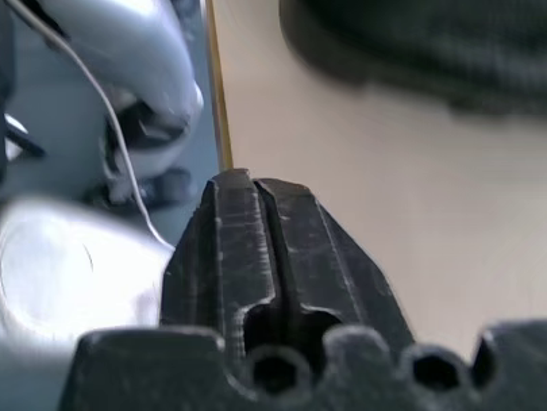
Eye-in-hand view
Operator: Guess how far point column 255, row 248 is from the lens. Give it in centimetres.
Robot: 7.1 centimetres
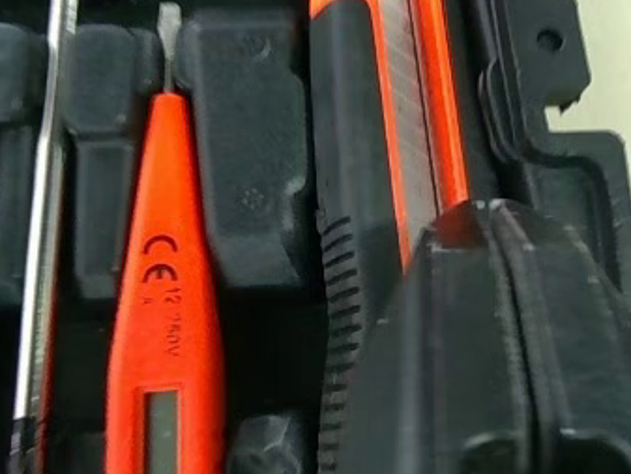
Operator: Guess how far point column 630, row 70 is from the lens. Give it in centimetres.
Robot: 15.4 centimetres
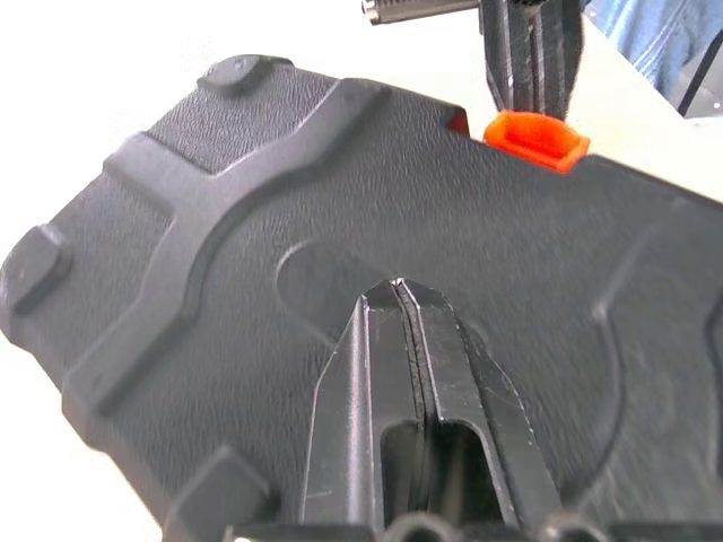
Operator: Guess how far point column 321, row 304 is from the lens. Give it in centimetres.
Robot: 11.7 centimetres
